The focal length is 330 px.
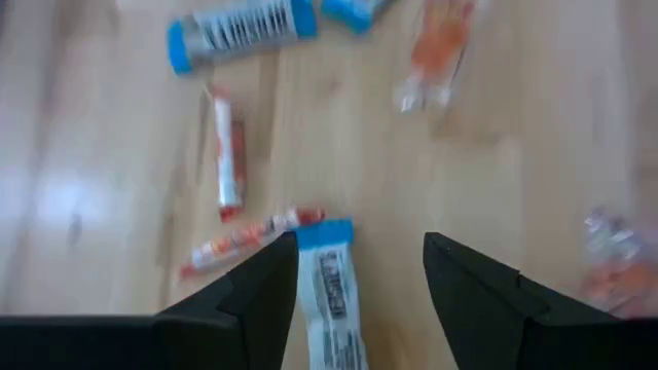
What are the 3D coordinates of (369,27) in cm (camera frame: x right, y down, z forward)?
(2.1, -9.1, 18.8)

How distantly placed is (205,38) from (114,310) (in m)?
0.171

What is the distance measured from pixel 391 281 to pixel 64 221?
0.208 m

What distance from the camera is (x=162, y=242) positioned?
195 mm

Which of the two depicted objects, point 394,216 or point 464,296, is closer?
point 464,296

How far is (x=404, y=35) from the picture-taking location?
0.186 meters

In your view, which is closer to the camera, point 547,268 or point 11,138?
point 547,268

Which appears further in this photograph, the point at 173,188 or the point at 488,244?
the point at 173,188

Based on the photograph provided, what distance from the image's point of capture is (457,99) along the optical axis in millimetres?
174

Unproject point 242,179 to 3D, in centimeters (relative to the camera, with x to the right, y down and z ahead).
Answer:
(-5.1, -0.5, 18.8)

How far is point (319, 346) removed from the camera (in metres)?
0.154

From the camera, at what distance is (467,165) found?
16.8cm

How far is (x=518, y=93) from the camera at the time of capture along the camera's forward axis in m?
0.169

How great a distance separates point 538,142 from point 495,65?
1.81 inches

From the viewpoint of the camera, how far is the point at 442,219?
0.166 metres

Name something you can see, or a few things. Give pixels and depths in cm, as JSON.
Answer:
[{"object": "red stick", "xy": [247, 238], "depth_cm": 17.6}, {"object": "blue-and-white bar", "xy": [331, 293], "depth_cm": 15.9}]

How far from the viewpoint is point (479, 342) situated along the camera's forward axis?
0.074 meters

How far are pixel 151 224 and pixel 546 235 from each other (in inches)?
8.41
